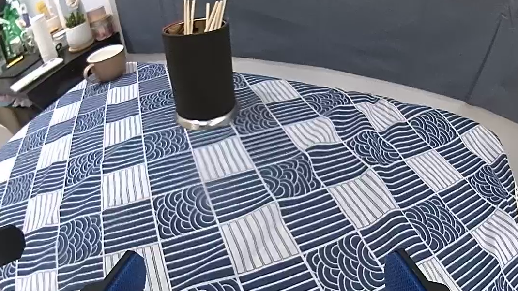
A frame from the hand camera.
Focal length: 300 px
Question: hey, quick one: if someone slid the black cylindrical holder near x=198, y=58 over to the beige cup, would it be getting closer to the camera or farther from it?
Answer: farther

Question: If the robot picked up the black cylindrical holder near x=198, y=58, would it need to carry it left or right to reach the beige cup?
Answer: left

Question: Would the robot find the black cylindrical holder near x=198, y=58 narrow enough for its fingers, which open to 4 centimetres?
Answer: No.

